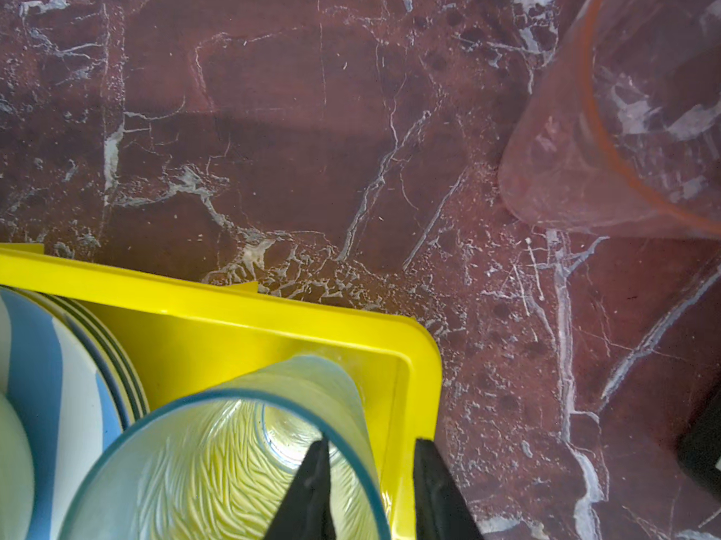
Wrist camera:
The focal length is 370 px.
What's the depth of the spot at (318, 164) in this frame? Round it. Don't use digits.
twenty-four centimetres
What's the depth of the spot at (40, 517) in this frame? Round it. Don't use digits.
twenty-two centimetres
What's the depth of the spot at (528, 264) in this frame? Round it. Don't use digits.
twenty-three centimetres
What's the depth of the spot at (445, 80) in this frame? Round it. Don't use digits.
twenty-three centimetres
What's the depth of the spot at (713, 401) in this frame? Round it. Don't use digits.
twenty-one centimetres
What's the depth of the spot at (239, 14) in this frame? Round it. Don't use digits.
twenty-four centimetres
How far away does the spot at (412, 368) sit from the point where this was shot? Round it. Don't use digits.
fourteen centimetres
